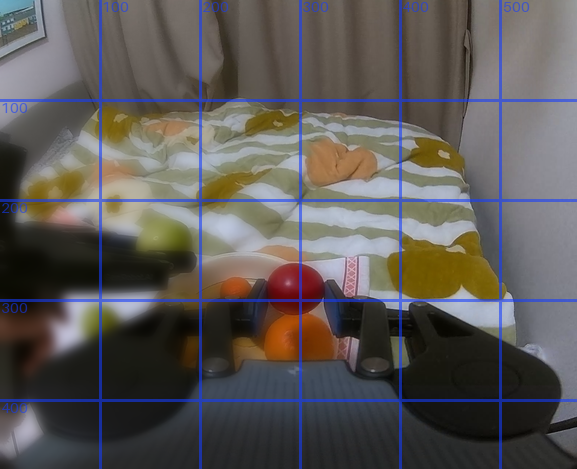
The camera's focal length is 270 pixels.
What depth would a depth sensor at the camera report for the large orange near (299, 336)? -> 20.5 centimetres
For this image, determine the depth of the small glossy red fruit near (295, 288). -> 13.5 centimetres
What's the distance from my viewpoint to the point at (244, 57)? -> 107.9 centimetres
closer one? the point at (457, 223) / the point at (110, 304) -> The point at (110, 304)
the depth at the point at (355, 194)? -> 72.0 centimetres
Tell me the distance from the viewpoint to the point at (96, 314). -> 24.8 centimetres
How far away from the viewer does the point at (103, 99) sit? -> 127.2 centimetres
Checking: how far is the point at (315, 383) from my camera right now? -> 5.3 centimetres
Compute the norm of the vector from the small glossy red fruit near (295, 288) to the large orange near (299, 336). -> 8.9 centimetres
